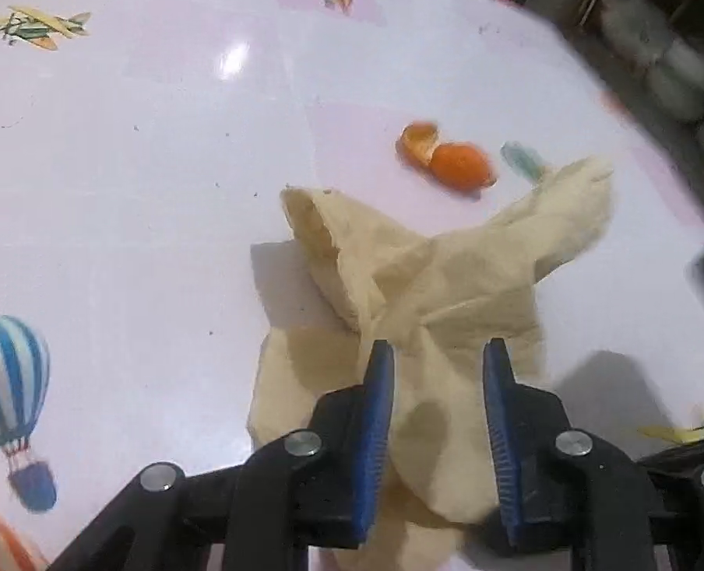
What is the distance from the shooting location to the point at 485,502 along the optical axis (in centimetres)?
13.4

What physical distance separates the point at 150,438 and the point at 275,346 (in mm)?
54

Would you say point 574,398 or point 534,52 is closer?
point 574,398

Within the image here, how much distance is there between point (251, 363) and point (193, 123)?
11.8 cm

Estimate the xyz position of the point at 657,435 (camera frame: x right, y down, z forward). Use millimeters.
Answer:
(146, 78, 194)

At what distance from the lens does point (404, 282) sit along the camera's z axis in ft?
0.519

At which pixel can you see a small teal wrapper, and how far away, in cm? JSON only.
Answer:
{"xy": [520, 155], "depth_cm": 28.7}

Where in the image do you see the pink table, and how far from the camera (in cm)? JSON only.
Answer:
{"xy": [88, 179], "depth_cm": 17.2}

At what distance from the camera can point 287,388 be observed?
0.154m

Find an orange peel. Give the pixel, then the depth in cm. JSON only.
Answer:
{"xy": [450, 155], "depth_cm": 23.4}

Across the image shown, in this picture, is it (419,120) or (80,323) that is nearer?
(80,323)

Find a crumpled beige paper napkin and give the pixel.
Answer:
[431,272]

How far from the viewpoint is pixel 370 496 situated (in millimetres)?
78

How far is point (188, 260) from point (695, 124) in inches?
39.69

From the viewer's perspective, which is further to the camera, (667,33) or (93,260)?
(667,33)

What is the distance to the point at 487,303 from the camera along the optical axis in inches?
5.81

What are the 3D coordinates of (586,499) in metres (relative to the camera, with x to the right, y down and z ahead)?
(0.034, 0.034, 0.063)

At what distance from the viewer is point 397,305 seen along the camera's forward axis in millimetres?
155

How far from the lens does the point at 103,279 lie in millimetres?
154

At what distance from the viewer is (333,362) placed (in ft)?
0.533

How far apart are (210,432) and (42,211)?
105 mm
